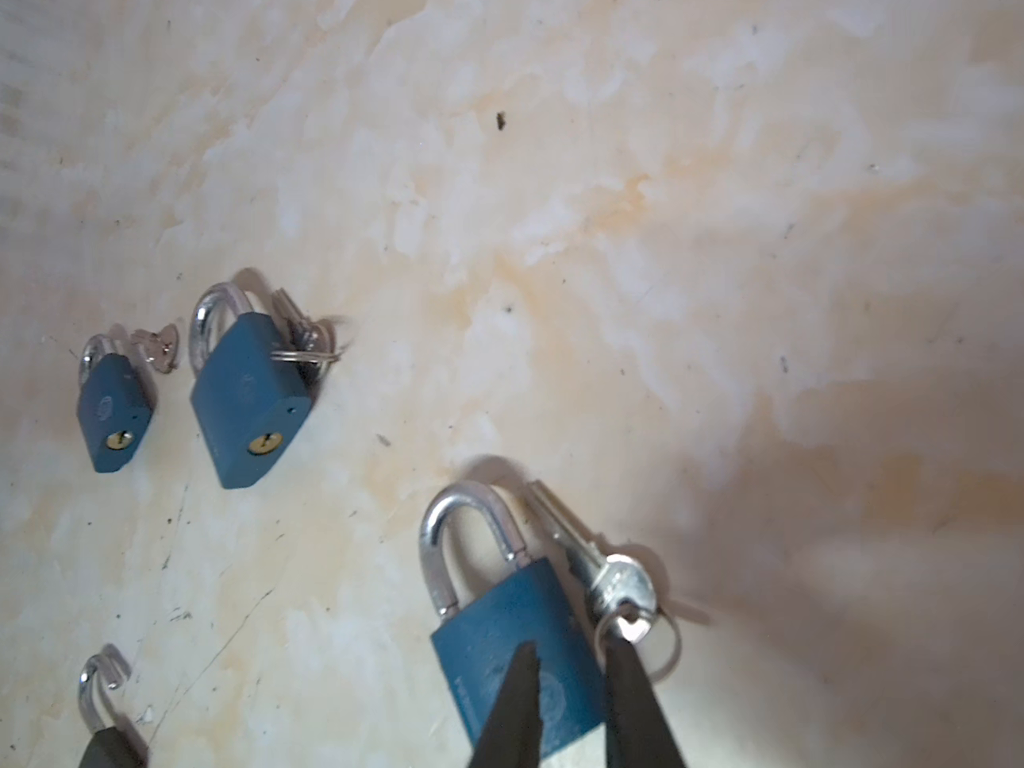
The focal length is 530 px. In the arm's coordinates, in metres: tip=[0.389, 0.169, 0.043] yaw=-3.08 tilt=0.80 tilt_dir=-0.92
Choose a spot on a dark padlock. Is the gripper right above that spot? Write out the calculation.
Dark padlock: at (521, 611)
Where the gripper would land: (624, 636)
Error right in the image ≈ -0.020 m
Error up in the image ≈ 0.005 m
Image right, in the arm's axes = (cos(yaw), sin(yaw)) = (cos(-3.08), sin(-3.08)) = (-0.998, -0.062)
Image up, in the arm's axes = (-sin(yaw), cos(yaw)) = (0.062, -0.998)
Move = error right · image right + error up · image up = -0.020 · (-0.998, -0.062) + 0.005 · (0.062, -0.998) = (0.020, -0.004) m
Goal = tip + move = (0.389, 0.169) + (0.020, -0.004) = (0.409, 0.165) m
Distance to move = √(0.020² + (-0.004)²) = 0.02040 m
Lined up (within 0.02 m)? 0.02040 ≥ 0.02, so no
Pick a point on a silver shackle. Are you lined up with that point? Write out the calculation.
Silver shackle: at (473, 495)
Where the gripper would land: (624, 636)
Error right in the image ≈ -0.036 m
Error up in the image ≈ 0.028 m
Image right, in the arm's axes = (cos(yaw), sin(yaw)) = (cos(-3.08), sin(-3.08)) = (-0.998, -0.062)
Image up, in the arm's axes = (-sin(yaw), cos(yaw)) = (0.062, -0.998)
Move = error right · image right + error up · image up = -0.036 · (-0.998, -0.062) + 0.028 · (0.062, -0.998) = (0.038, -0.026) m
Goal = tip + move = (0.389, 0.169) + (0.038, -0.026) = (0.427, 0.143) m
Distance to move = √(0.038² + (-0.026)²) = 0.046 m
Lined up (within 0.02 m)? 0.046 ≥ 0.02, so no
